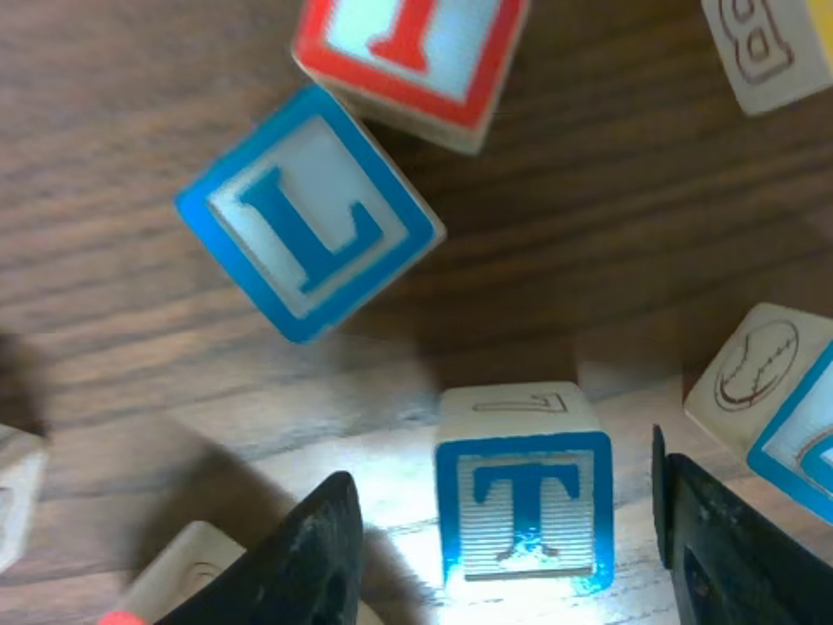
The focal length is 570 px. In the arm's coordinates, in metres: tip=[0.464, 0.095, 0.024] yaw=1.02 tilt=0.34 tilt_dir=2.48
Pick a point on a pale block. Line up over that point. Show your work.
Pale block: at (524, 443)
Where the gripper would land: (492, 509)
Gap right in the image ≈ 0.005 m
Gap up in the image ≈ 0.011 m
Image right, in the arm's axes = (cos(yaw), sin(yaw)) = (cos(1.02), sin(1.02)) = (0.523, 0.852)
Image up, in the arm's axes = (-sin(yaw), cos(yaw)) = (-0.852, 0.523)
Move = gap right · image right + gap up · image up = 0.005 · (0.523, 0.852) + 0.011 · (-0.852, 0.523) = (-0.007, 0.010) m
Goal = tip + move = (0.464, 0.095) + (-0.007, 0.010) = (0.457, 0.105) m
Length of the move = √((-0.007)² + 0.010²) = 0.012 m
Lined up already (within 0.02 m)? 0.012 < 0.02, so yes
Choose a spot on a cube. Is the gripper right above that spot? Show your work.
Cube: at (413, 54)
Where the gripper would land: (492, 509)
Gap right in the image ≈ -0.013 m
Gap up in the image ≈ 0.074 m
Image right, in the arm's axes = (cos(yaw), sin(yaw)) = (cos(1.02), sin(1.02)) = (0.523, 0.852)
Image up, in the arm's axes = (-sin(yaw), cos(yaw)) = (-0.852, 0.523)
Move = gap right · image right + gap up · image up = -0.013 · (0.523, 0.852) + 0.074 · (-0.852, 0.523) = (-0.070, 0.028) m
Goal = tip + move = (0.464, 0.095) + (-0.070, 0.028) = (0.394, 0.123) m
Length of the move = √((-0.070)² + 0.028²) = 0.075 m
Lined up (within 0.02 m)? 0.075 ≥ 0.02, so no
